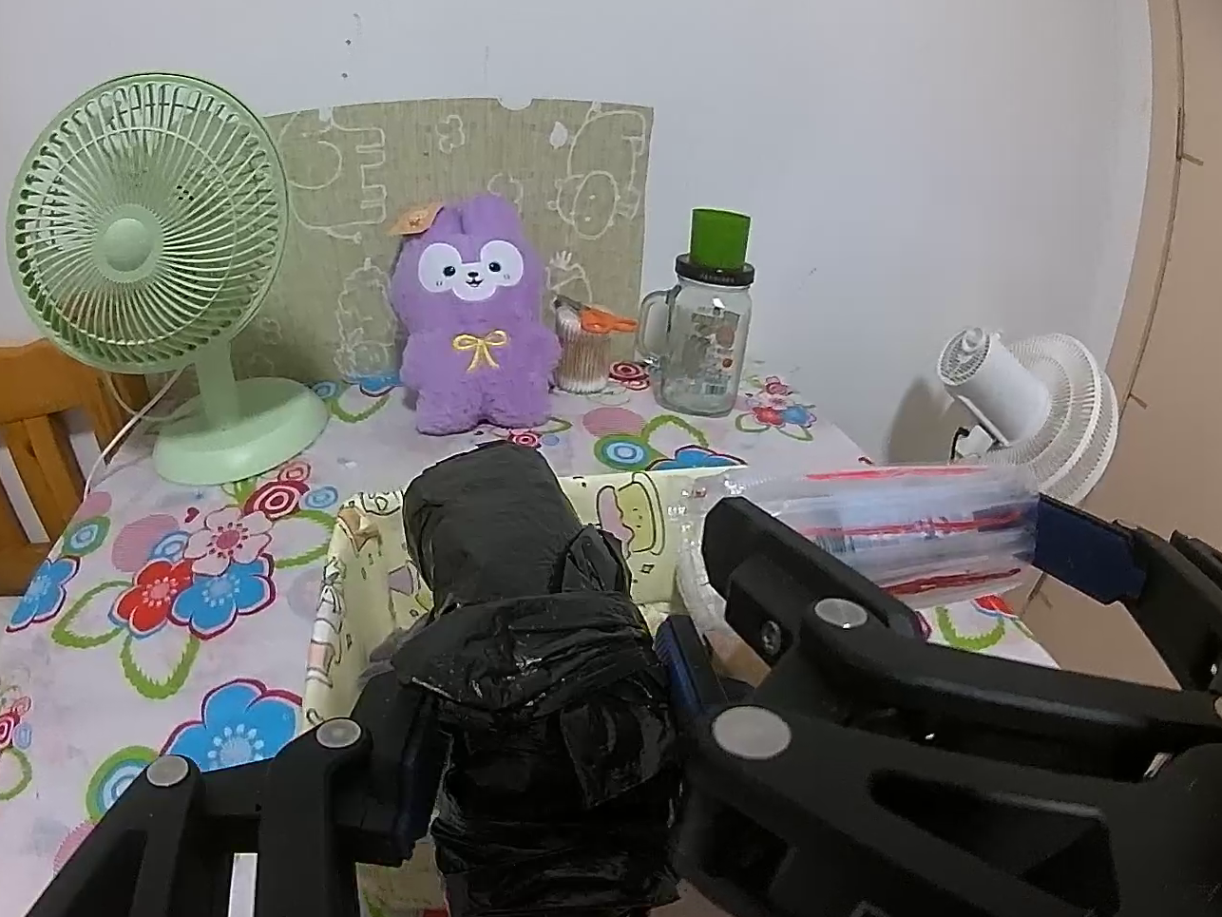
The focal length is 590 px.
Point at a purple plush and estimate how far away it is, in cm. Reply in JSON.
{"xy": [479, 356], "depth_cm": 47.0}
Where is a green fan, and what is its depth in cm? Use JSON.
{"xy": [146, 223], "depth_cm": 27.0}
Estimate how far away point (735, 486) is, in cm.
11.4
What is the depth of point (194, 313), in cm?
32.8
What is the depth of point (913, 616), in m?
0.066
